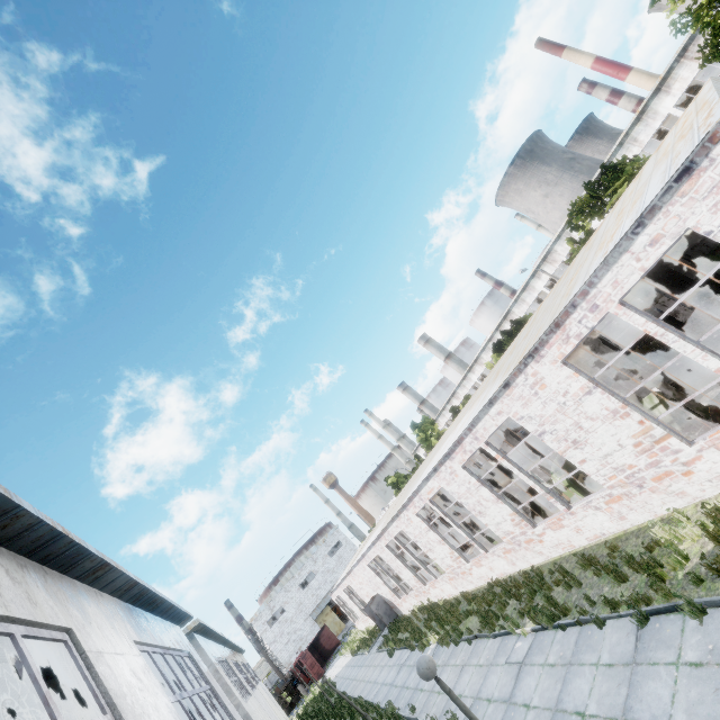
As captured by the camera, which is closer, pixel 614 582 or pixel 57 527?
pixel 57 527

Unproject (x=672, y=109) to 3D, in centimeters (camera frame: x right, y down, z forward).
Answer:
(2469, -1979, 2847)

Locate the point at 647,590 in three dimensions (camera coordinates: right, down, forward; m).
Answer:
(6.30, 5.04, 7.89)

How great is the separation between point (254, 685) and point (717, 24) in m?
41.4

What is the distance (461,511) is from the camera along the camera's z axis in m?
32.0

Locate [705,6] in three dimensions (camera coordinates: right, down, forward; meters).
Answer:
(14.65, -14.99, 15.25)

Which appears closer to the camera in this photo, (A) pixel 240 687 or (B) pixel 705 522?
(B) pixel 705 522

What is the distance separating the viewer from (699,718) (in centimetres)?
528

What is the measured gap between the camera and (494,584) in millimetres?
15188

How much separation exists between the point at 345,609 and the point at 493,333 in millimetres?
38135

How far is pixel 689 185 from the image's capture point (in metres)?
5.98

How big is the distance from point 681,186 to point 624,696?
9.08m

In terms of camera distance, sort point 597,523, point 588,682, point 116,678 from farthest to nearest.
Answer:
point 597,523 > point 588,682 > point 116,678

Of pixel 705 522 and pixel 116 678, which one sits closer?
pixel 116 678

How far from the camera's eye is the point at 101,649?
4.49m

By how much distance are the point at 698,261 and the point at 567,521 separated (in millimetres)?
13113

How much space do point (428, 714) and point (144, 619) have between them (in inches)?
391

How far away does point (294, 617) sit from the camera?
5447 centimetres

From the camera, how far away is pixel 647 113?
2945cm

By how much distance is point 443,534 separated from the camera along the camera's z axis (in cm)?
1736

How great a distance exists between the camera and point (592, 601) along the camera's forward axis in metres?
9.05

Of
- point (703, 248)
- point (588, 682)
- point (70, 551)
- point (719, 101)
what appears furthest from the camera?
point (703, 248)

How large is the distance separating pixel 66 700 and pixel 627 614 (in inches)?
510
